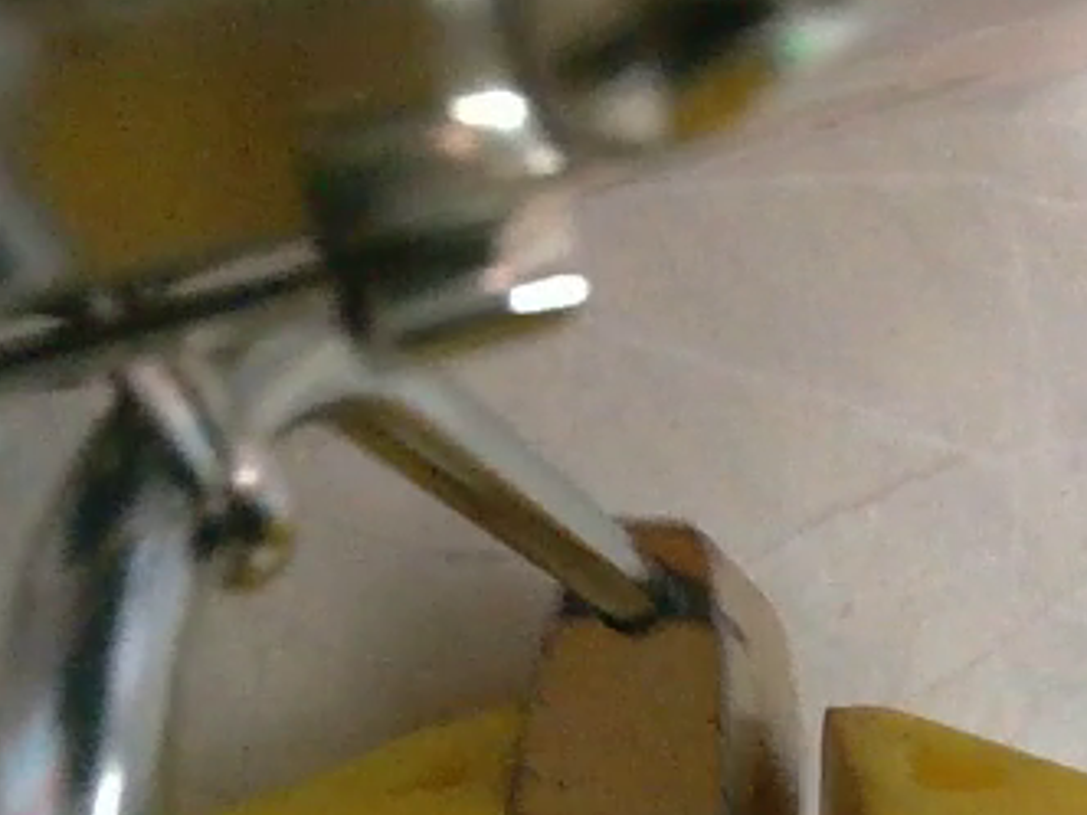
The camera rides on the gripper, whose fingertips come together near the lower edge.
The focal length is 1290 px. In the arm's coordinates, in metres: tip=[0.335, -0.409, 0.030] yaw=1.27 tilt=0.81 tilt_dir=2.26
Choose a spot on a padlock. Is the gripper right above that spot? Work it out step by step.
Padlock: at (653, 787)
Where the gripper would land: (686, 778)
Gap right in the image ≈ -0.008 m
Gap up in the image ≈ 0.002 m
Image right, in the arm's axes = (cos(yaw), sin(yaw)) = (cos(1.27), sin(1.27)) = (0.296, 0.955)
Image up, in the arm's axes = (-sin(yaw), cos(yaw)) = (-0.955, 0.296)
Move = gap right × image right + gap up × image up = -0.008 × (0.296, 0.955) + 0.002 × (-0.955, 0.296) = (-0.004, -0.007) m
Target = tip + move = (0.335, -0.409) + (-0.004, -0.007) = (0.331, -0.416) m
Distance to move = √((-0.004)² + (-0.007)²) = 0.008 m
Lined up (within 0.02 m)? 0.008 < 0.02, so yes
